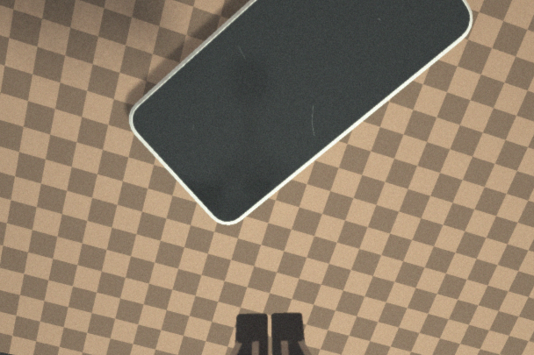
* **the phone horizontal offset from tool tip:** 1 cm to the right
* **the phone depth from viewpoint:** 20 cm
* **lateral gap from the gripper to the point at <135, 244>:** 7 cm to the left
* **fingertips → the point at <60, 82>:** 15 cm
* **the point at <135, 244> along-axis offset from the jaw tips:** 9 cm
